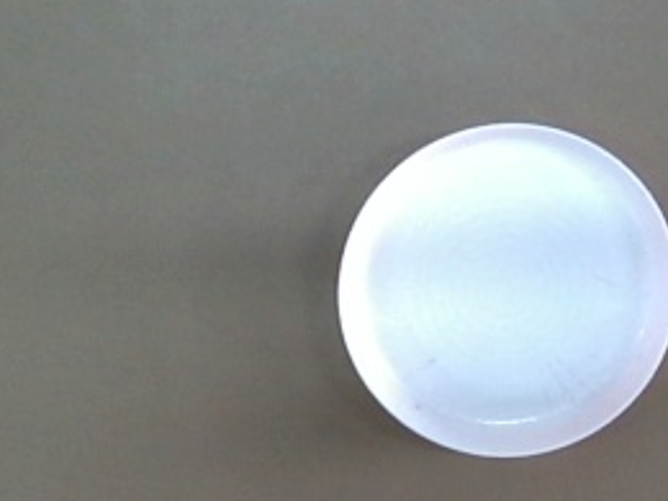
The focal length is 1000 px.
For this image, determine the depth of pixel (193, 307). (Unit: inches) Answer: 22.3 inches
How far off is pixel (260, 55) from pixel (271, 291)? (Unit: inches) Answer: 5.0 inches
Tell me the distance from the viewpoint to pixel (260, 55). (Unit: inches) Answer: 21.3 inches
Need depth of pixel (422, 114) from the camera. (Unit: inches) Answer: 21.2 inches
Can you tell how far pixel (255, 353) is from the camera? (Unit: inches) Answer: 22.4 inches
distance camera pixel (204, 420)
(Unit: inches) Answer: 22.7 inches
